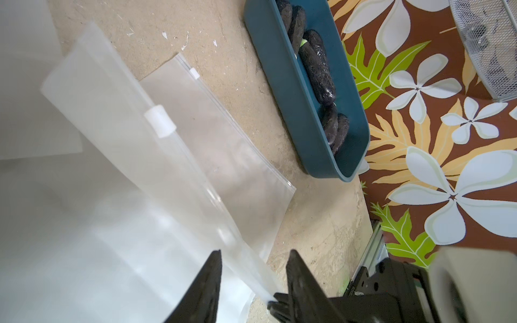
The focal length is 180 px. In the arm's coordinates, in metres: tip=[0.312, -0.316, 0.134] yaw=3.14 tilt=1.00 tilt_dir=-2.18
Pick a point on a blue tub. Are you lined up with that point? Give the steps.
Blue tub: pixel (300, 106)
Going straight down, the gripper lands at: (177, 241)
Gap right in the picture ≈ 0.150 m
Gap up in the picture ≈ 0.178 m
Picture right, in the arm's axes = (cos(yaw), sin(yaw)) = (cos(3.14), sin(3.14)) = (-1.000, 0.002)
Picture up, in the arm's axes = (-sin(yaw), cos(yaw)) = (-0.002, -1.000)
Move = gap right × picture right + gap up × picture up = 0.150 × (-1.000, 0.002) + 0.178 × (-0.002, -1.000) = (-0.150, -0.178) m
Goal = tip + move = (0.312, -0.316) + (-0.150, -0.178) = (0.162, -0.494) m
Distance to move = √((-0.150)² + (-0.178)²) = 0.233 m
Lined up (within 0.02 m)? 0.233 ≥ 0.02, so no
